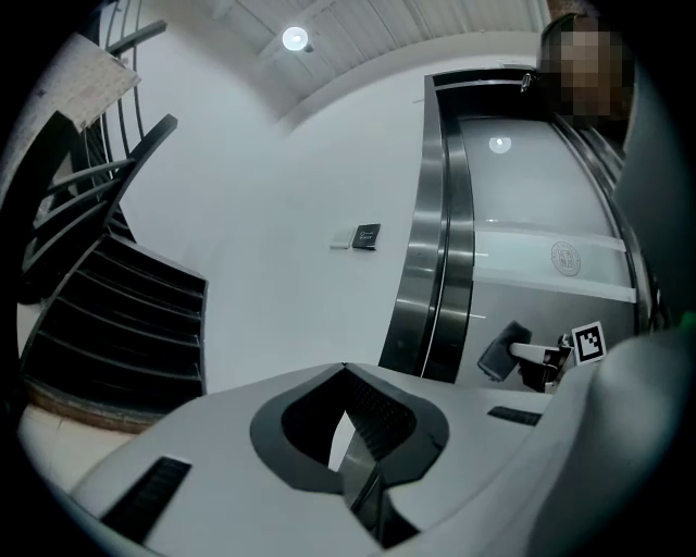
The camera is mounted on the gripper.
closer one? the point at (425, 300) / the wall switch near (367, 236)

point at (425, 300)

Depth reading at the point at (245, 232)? I need it in millimetres. Leave out the unit.

1179

What's the distance between the point at (200, 321) and the wall switch near (367, 236)? I need it in millimetres. Leave out the unit.

1534

Find the depth of the point at (200, 321). I need it in millimetres. Leave out the unit.

1099

Of the point at (340, 256) and the point at (222, 369), is the latter farther from the camera? (Y/N)

Y

